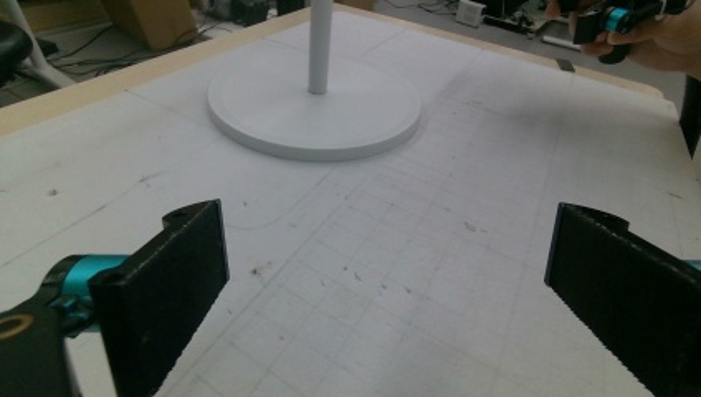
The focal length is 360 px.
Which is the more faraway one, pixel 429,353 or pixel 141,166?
Pixel 141,166.

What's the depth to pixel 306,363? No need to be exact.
17 centimeters.

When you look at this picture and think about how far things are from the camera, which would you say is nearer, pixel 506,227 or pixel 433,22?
Pixel 506,227.

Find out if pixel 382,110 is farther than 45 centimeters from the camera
Nope.

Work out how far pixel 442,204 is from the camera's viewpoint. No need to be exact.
27 centimeters.

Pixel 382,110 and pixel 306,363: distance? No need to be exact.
24 centimeters.

